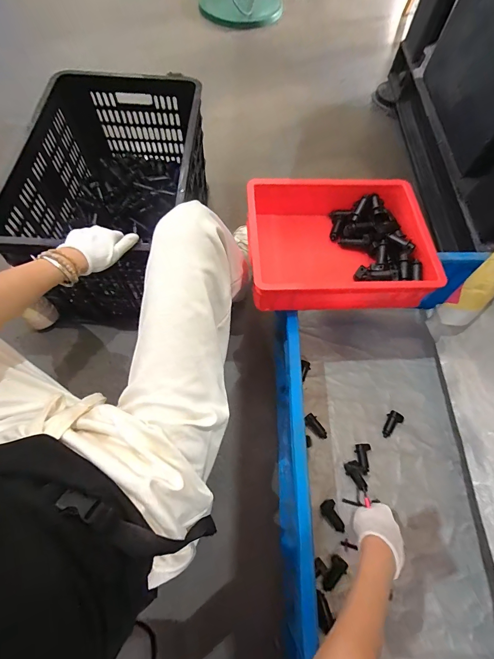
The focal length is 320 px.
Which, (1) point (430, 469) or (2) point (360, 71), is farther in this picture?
(2) point (360, 71)

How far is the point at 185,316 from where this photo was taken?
445 millimetres

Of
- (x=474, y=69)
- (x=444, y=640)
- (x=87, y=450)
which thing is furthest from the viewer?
(x=474, y=69)

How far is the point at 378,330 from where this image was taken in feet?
2.819

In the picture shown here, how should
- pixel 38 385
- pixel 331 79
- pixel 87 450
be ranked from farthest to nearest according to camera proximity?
1. pixel 331 79
2. pixel 38 385
3. pixel 87 450

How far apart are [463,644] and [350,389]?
48.8 cm

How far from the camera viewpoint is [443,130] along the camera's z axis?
99.8 cm

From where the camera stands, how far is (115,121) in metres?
0.886

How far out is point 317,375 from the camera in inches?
31.33

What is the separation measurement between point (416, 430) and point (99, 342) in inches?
31.49

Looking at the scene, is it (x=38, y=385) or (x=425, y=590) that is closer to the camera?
(x=38, y=385)

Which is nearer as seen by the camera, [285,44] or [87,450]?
[87,450]

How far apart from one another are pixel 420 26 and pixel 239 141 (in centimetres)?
71.1

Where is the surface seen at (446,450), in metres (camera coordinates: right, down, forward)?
(0.449, 0.271, 0.727)

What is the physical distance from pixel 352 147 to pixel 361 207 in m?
0.739

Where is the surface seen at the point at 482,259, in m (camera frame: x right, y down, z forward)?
(0.503, -0.150, 0.693)

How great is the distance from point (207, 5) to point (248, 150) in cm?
82.4

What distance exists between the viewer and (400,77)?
4.033 feet

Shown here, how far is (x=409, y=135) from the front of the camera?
120.4 centimetres

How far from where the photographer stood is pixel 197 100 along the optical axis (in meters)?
0.749

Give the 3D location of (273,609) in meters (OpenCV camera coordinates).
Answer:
(0.051, 0.542, 0.627)

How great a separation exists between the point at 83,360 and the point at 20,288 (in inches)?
17.84

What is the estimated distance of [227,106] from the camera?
119.9 centimetres
